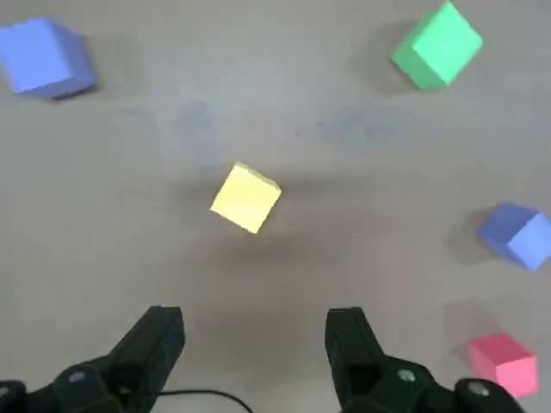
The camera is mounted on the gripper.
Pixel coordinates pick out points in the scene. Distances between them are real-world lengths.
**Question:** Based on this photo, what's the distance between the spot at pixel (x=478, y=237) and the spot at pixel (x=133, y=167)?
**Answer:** The spot at pixel (x=478, y=237) and the spot at pixel (x=133, y=167) sit about 49.6cm from each other.

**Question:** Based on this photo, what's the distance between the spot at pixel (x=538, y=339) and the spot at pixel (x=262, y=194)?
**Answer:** The spot at pixel (x=538, y=339) and the spot at pixel (x=262, y=194) sit about 52.5cm from each other.

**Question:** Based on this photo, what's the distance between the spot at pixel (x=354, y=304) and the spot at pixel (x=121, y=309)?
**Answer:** The spot at pixel (x=354, y=304) and the spot at pixel (x=121, y=309) sit about 33.4cm from each other.

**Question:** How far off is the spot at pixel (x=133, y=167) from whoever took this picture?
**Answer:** The spot at pixel (x=133, y=167) lies at roughly 42.4cm from the camera.

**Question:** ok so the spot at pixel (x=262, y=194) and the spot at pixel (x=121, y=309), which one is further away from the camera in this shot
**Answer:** From the camera's viewpoint, the farther of the spot at pixel (x=262, y=194) and the spot at pixel (x=121, y=309) is the spot at pixel (x=121, y=309).

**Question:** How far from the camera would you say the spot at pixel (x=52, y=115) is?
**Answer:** The photo places the spot at pixel (x=52, y=115) at a depth of 40.2cm.

